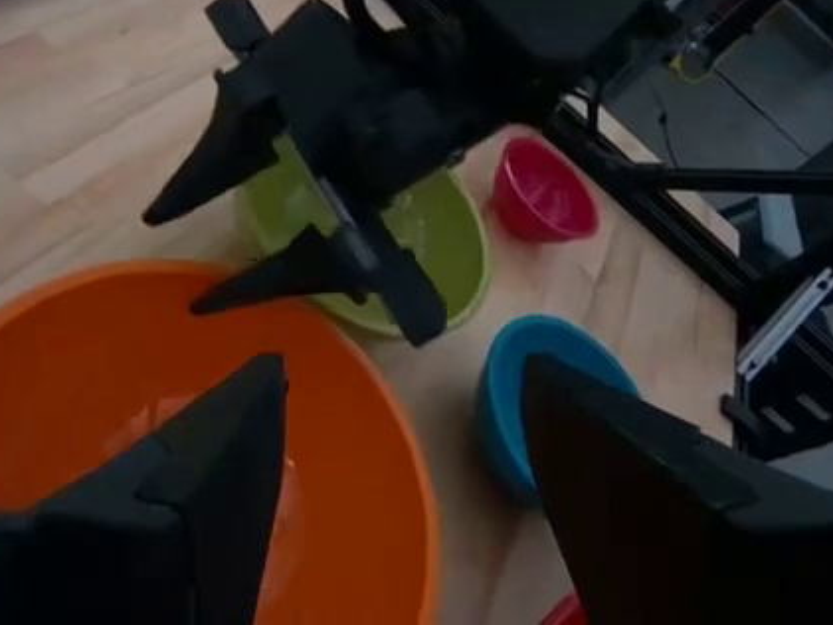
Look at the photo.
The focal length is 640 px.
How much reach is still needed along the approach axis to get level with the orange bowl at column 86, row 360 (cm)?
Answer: Approximately 16.4cm.
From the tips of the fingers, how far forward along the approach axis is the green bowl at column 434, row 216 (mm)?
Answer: Approximately 381mm.
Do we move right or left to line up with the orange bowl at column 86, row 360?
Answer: Left.
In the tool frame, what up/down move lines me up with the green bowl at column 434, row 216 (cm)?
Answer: Down: 7.1cm.
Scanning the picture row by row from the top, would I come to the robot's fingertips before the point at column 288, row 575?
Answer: Yes.
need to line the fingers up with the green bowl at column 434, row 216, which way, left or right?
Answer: Right.
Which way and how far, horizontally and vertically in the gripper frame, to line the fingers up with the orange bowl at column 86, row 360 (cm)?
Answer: Left: 13.4cm, down: 8.1cm.
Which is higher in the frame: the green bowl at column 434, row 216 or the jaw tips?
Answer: The green bowl at column 434, row 216.
